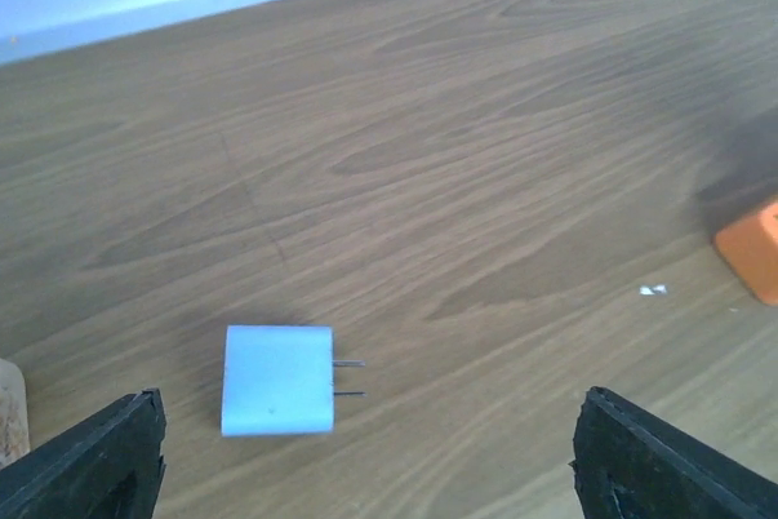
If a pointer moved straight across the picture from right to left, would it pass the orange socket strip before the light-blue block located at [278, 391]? Yes.
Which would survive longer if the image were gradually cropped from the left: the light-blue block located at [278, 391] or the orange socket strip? The orange socket strip.
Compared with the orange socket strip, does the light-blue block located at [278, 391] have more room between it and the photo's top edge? Yes.
